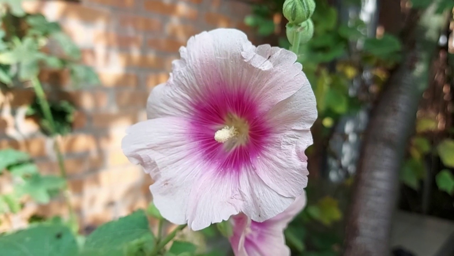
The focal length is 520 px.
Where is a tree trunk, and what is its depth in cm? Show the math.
Location: (389, 143)
Edges: (358, 254), (429, 8)
Span in pixels = √((429 − 358)² + (254 − 8)²) = 256 px
True span ≈ 55.0 cm
Distance = focal length × true span ÷ span in pixels = 520 × 55.0 ÷ 256 = 111.7 cm
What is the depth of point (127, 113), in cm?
131.4
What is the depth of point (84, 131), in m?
1.206
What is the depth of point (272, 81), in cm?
53.2
